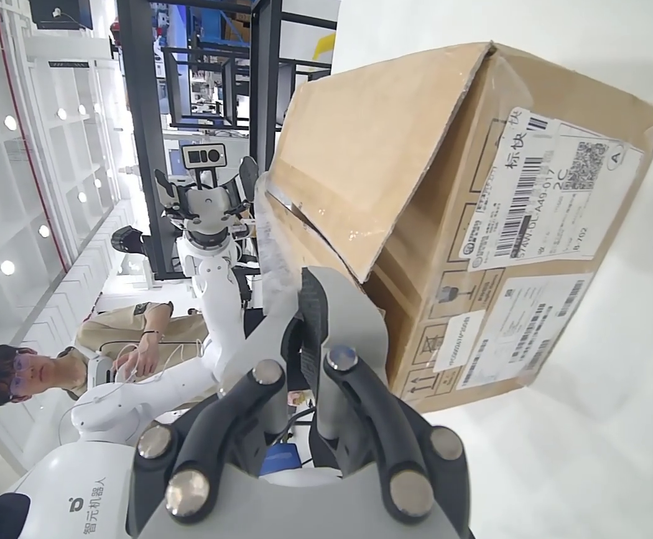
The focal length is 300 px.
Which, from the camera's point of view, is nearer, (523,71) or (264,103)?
(523,71)

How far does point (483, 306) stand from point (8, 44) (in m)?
6.181

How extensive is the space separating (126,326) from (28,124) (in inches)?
205.53

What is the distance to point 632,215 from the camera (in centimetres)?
19.7

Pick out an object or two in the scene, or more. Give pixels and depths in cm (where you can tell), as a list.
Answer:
- tape [273,238]
- box [454,196]: 14.6 cm

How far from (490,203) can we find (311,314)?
0.112m

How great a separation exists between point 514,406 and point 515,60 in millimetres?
302

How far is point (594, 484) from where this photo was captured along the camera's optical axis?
0.225 metres

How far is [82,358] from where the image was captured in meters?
0.995

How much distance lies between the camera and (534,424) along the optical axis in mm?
275

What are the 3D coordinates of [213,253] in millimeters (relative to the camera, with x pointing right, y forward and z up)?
(-187, 490, 23)

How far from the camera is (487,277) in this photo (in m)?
0.181

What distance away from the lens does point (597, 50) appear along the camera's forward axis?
0.204m

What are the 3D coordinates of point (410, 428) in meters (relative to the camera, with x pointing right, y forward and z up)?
(0.019, 0.069, -0.037)

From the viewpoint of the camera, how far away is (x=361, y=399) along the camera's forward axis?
7.5cm

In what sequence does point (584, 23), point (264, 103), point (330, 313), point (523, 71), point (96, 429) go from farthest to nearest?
point (264, 103), point (96, 429), point (584, 23), point (523, 71), point (330, 313)

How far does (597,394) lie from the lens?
0.735 feet

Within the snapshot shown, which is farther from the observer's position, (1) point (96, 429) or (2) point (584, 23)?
(1) point (96, 429)
